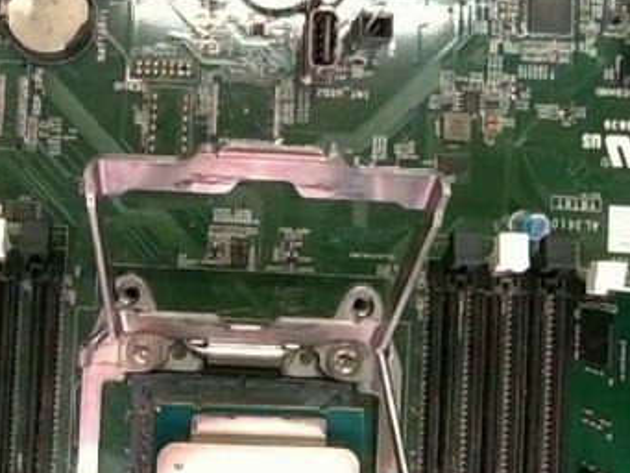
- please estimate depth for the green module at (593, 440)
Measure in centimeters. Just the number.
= 17.0
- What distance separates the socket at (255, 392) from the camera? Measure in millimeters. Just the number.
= 161
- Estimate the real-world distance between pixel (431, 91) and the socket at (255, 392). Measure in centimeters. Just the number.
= 8.4
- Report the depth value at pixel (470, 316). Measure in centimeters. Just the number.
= 18.0
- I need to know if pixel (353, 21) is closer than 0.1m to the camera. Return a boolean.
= False
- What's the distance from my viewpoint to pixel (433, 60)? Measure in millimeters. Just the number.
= 183
